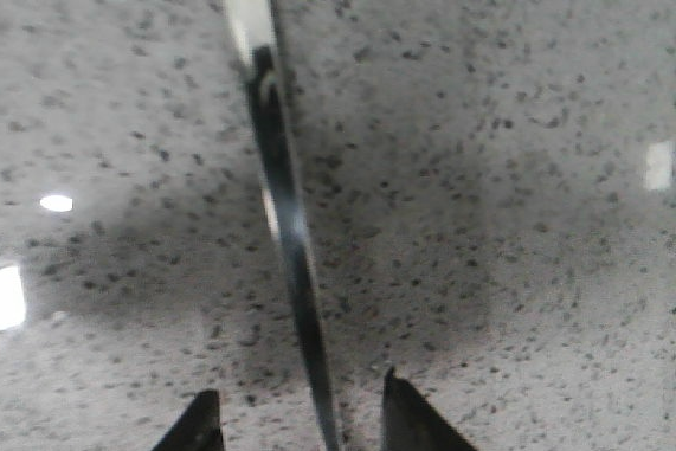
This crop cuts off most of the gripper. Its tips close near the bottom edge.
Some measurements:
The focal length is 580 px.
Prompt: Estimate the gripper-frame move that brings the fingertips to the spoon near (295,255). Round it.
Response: left 0.00m, up 0.03m, forward 0.03m

